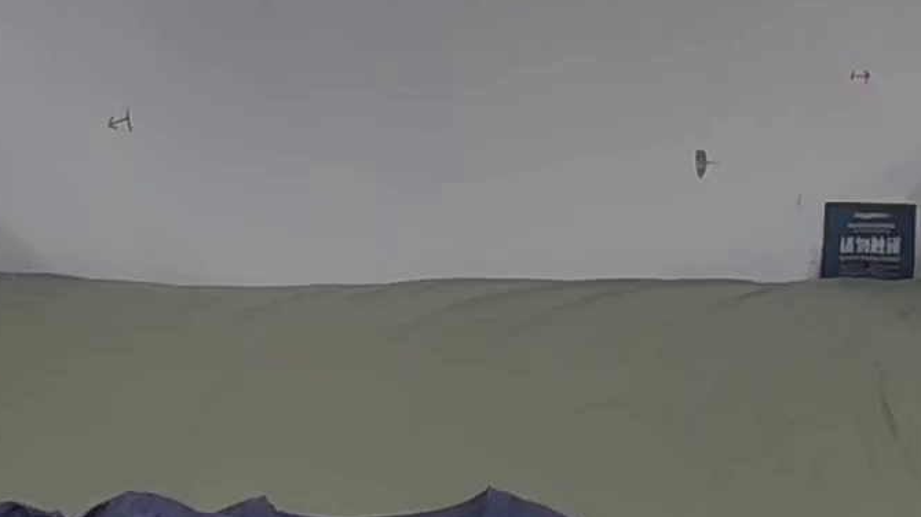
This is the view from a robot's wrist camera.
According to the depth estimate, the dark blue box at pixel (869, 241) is 1244 millimetres from the camera.
